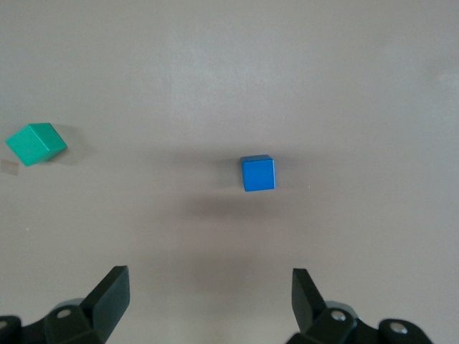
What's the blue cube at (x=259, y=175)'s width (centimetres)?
5.1 cm
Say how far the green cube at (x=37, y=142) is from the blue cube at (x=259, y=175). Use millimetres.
345 mm
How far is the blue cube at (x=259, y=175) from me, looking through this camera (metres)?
0.444 m
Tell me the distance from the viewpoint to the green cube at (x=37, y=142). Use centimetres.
42.1 cm
